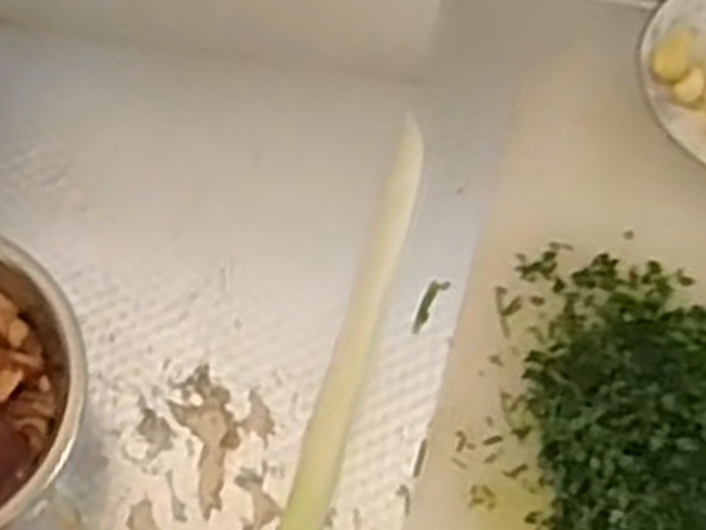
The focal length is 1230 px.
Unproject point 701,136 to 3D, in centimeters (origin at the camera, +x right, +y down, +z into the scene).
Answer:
(22.5, -8.3, 82.9)

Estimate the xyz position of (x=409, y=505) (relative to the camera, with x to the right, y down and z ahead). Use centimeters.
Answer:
(3.3, 13.9, 70.8)

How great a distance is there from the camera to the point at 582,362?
2.423 ft

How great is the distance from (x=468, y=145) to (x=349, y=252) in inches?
4.69

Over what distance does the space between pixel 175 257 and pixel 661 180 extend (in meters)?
0.316

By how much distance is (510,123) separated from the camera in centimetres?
82.9

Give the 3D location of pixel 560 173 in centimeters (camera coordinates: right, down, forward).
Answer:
(13.2, -5.9, 81.2)

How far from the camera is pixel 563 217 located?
2.631ft

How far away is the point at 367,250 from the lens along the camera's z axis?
0.785 metres

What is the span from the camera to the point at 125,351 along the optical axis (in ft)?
2.408

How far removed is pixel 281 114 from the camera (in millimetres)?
833

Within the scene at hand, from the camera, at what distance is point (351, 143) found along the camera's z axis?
824 millimetres

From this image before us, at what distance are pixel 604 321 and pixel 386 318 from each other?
0.131 meters

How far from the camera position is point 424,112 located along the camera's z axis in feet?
2.758

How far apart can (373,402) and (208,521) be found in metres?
0.124

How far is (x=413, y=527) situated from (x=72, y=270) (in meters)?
0.263

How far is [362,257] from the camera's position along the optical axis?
2.568 feet

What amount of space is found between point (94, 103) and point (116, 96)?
0.052ft
